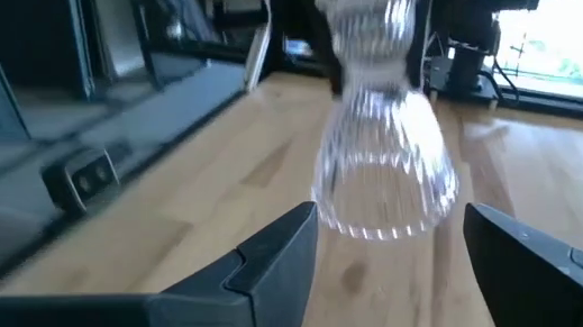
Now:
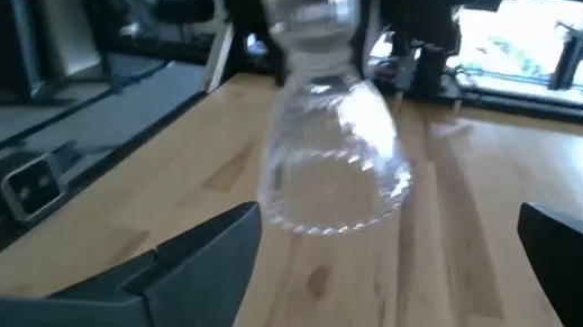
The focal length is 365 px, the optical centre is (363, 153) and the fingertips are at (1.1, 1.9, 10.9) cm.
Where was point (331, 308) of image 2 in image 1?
[367, 304]
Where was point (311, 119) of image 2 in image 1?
[365, 128]
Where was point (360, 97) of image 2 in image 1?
[412, 107]
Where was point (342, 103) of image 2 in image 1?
[395, 113]
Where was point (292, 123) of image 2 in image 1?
[348, 130]
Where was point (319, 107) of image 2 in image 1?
[373, 116]
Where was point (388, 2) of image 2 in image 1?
[435, 10]
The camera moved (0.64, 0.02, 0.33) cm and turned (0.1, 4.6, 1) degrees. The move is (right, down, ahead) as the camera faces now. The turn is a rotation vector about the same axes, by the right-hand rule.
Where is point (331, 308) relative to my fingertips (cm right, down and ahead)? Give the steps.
Match in image 1: (367, 304)
Lens distortion: small
With the camera's turn undone = (367, 304) rotated by (-0.1, -4.6, -1) degrees = (340, 305)
Parallax in x = 340 - 331 = 9 px, too small to triangulate
Estimated depth ~ 27.4 cm
Right of the camera = (x - centre x) * depth / focal length = (331 - 363) * 27.4 / 365 = -2.4 cm
Down from the camera = (y - centre y) * depth / focal length = (308 - 153) * 27.4 / 365 = 11.6 cm
Offset = (right, down, depth) - fingertips = (-2.4, 11.6, 27.4) - (1.1, 1.9, 10.9) = (-3.5, 9.7, 16.5) cm
Between the fingers? no
